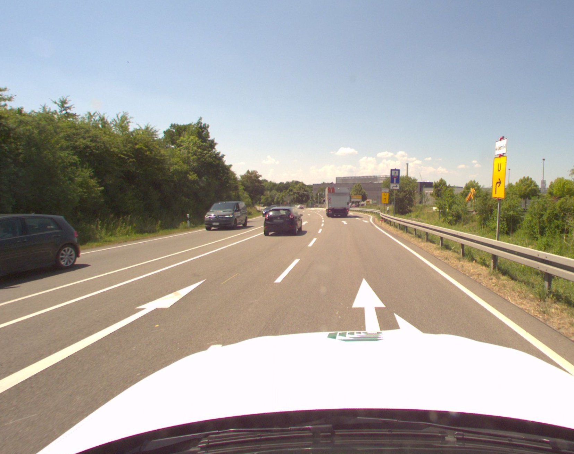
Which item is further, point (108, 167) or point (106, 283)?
point (108, 167)

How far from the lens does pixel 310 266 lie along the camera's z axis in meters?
8.46

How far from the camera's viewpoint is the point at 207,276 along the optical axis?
26.2 ft

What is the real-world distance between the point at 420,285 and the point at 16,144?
1821 cm

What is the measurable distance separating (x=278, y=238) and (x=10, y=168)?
11233 millimetres

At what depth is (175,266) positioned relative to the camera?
379 inches

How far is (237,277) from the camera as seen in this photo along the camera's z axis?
7.70m

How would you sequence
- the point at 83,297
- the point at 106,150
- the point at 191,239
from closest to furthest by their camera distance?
the point at 83,297, the point at 191,239, the point at 106,150

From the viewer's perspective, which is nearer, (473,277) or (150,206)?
(473,277)

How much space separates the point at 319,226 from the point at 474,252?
52.4 ft

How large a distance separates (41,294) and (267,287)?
3974 millimetres

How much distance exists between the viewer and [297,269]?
27.3ft

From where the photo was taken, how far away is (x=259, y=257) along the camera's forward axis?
10.4 m

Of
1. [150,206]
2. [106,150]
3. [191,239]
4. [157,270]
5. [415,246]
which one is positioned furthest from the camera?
[150,206]

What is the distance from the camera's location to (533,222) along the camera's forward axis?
22871 millimetres

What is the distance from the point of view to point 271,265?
9.02 m

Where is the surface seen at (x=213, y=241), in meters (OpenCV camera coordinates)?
(-3.08, 0.58, 15.99)

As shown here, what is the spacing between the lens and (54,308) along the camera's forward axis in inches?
239

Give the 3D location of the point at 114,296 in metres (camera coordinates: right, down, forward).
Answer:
(-2.89, 1.17, 6.67)

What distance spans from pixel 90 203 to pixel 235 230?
7816 mm

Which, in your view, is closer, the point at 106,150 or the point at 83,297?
the point at 83,297

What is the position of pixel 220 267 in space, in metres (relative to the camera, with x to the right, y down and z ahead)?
(-1.54, 0.97, 8.95)

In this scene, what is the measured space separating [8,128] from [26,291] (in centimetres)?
1300
